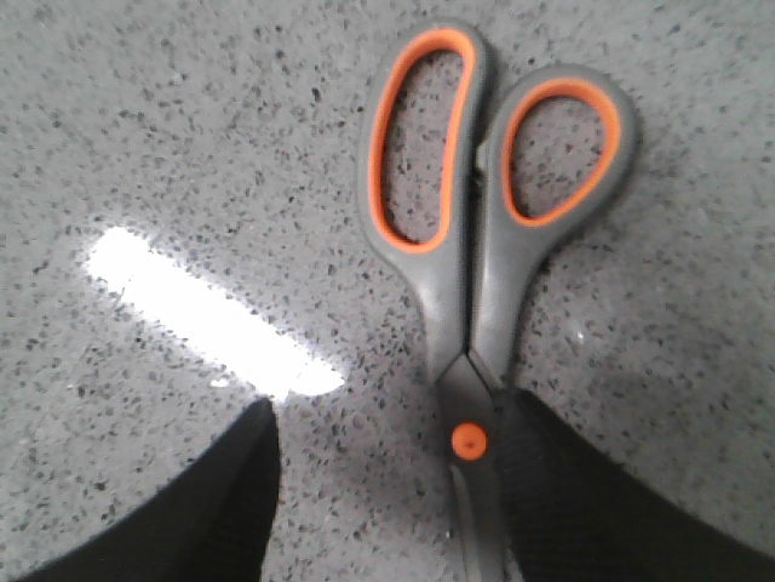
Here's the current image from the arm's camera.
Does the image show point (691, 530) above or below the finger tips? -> below
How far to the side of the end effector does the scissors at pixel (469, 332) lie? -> 0.022 meters to the right
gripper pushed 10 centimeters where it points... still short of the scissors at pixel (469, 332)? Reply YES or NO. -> NO
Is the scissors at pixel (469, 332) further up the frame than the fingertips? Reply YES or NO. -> YES
